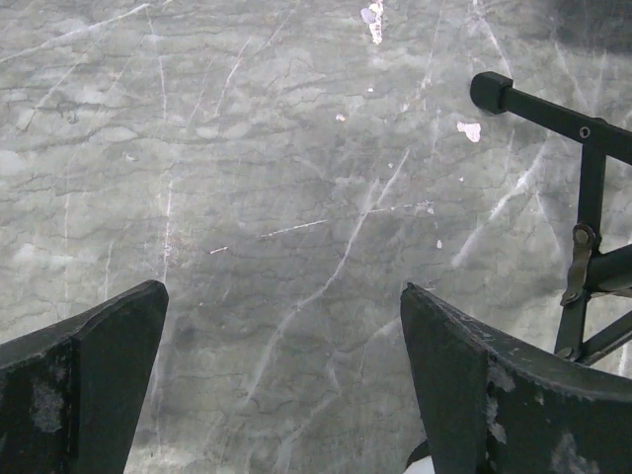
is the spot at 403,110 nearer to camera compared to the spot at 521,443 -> No
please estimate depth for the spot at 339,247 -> I'd say 18.3 cm.
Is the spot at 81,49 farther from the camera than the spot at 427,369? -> Yes
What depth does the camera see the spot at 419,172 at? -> Looks like 19.9 cm.
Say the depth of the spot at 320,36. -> Looks like 21.8 cm.
